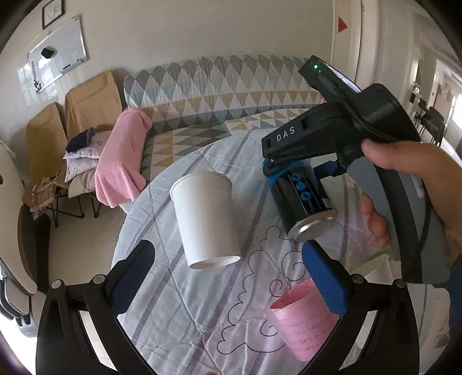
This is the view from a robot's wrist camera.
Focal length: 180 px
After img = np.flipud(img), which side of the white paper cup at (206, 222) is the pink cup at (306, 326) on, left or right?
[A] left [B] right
[B] right
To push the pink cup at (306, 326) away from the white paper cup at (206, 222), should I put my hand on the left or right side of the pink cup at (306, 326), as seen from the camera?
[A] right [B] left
[B] left
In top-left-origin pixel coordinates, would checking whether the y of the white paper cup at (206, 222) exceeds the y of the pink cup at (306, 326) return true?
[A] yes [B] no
[B] no
